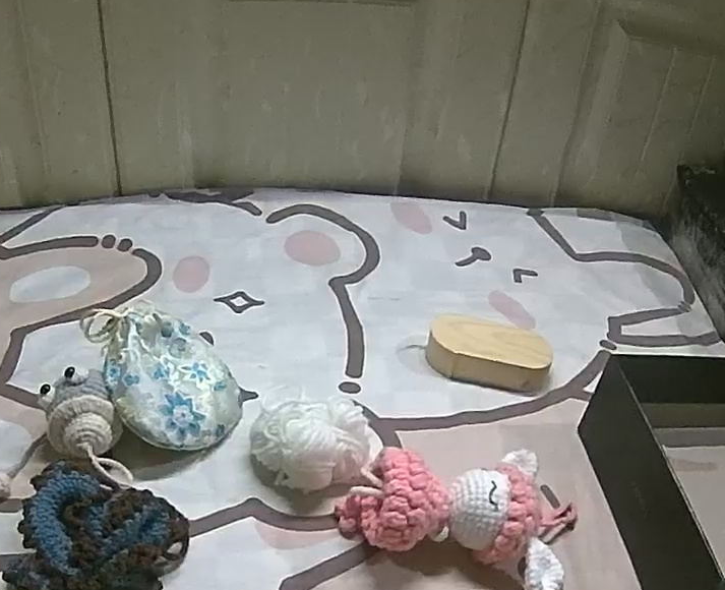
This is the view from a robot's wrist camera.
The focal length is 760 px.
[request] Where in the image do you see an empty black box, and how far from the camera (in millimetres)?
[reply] (620, 407), 459 millimeters
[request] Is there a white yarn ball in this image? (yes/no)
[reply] yes
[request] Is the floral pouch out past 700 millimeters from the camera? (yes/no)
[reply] no
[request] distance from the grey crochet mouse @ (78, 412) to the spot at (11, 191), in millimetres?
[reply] 319
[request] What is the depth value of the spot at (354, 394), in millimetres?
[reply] 509
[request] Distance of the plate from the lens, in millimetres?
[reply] no plate visible
